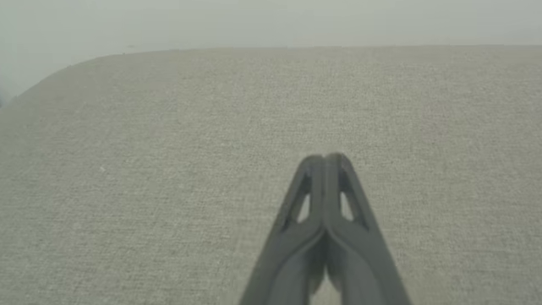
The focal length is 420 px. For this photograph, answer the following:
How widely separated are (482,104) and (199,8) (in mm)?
519

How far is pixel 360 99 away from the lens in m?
0.354

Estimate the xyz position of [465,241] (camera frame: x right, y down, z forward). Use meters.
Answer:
(0.109, 0.050, 0.218)

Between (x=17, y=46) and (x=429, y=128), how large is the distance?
80.4 centimetres

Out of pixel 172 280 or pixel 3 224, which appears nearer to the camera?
pixel 172 280

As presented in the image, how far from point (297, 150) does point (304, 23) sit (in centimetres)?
42.5

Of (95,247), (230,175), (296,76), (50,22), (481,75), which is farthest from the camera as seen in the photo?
(50,22)

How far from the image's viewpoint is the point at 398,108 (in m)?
0.332

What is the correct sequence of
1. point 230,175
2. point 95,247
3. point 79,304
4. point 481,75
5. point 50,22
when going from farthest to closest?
point 50,22 → point 481,75 → point 230,175 → point 95,247 → point 79,304

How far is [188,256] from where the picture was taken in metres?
0.245

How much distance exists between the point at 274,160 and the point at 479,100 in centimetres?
18.2

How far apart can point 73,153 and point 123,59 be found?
8.49 inches

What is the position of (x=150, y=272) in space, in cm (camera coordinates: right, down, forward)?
(-6.5, 6.6, 24.1)

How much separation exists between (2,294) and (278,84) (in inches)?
10.20

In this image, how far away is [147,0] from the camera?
0.712 metres

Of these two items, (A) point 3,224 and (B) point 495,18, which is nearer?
(A) point 3,224

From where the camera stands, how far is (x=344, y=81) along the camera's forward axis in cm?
39.1

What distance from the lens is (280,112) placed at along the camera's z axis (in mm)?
351

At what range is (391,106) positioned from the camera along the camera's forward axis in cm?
33.6

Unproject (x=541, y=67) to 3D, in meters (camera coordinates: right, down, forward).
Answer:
(0.265, -0.084, 0.363)

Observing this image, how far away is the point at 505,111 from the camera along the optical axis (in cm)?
30.6

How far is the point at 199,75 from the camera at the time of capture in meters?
0.445

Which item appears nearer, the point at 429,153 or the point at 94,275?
the point at 94,275
